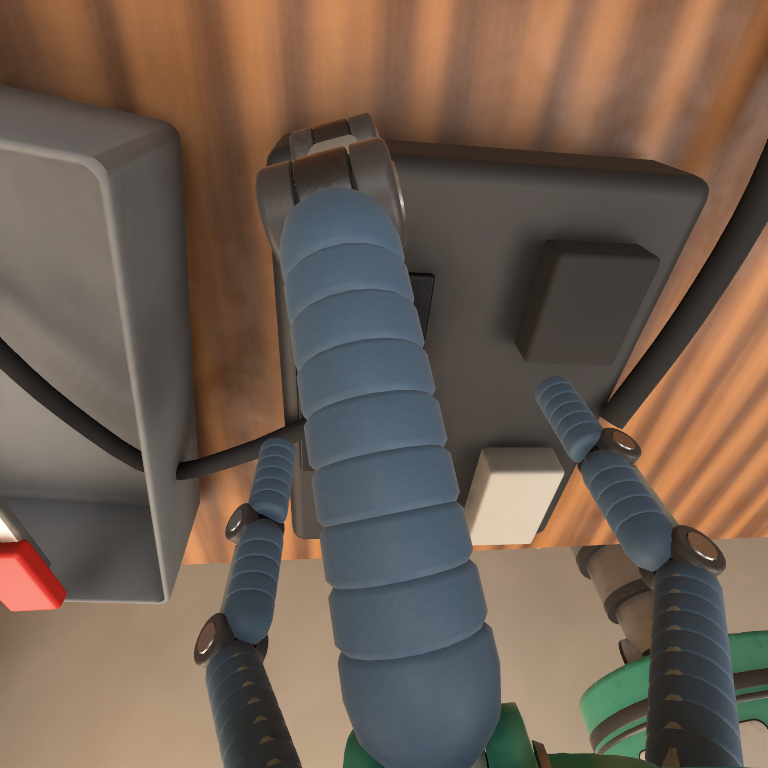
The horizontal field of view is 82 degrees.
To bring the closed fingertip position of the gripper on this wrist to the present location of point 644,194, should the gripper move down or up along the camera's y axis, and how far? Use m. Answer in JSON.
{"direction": "up", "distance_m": 0.075}

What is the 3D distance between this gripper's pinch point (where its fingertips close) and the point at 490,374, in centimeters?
10.3

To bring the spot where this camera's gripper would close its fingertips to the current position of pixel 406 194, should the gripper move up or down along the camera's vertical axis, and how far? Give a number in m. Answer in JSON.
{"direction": "up", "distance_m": 0.072}

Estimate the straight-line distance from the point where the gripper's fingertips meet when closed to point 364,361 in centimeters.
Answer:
13.1

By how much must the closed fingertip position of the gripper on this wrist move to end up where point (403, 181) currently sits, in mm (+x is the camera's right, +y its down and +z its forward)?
(4, -76, 16)

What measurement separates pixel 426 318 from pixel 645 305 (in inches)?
4.77

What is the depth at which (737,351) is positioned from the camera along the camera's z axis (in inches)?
13.20

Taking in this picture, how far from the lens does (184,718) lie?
45.76 inches

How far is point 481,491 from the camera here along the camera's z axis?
0.294 metres

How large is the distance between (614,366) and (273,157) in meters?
0.218

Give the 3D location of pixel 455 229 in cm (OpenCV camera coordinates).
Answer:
(3.3, -7.2, 20.6)

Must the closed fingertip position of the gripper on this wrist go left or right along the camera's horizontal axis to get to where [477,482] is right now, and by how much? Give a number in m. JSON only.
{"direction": "right", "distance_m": 0.060}

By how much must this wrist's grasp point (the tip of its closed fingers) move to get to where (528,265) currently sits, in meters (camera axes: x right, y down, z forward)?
(0.068, -0.047, 0.045)

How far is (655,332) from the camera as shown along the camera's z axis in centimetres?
31.9

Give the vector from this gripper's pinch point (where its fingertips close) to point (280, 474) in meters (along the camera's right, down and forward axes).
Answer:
(-0.047, 0.049, 0.005)

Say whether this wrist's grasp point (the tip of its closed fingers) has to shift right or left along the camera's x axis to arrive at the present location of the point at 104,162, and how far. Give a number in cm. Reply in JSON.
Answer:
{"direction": "left", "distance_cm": 10.1}

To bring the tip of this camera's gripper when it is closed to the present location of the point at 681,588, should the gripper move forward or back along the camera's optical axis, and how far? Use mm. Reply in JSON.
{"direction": "back", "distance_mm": 62}

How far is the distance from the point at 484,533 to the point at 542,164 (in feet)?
0.775

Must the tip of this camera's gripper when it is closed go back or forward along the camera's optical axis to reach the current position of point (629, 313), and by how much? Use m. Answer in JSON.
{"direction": "forward", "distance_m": 0.040}

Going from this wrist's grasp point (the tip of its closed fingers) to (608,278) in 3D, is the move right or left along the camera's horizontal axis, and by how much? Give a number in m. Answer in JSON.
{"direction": "right", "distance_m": 0.099}
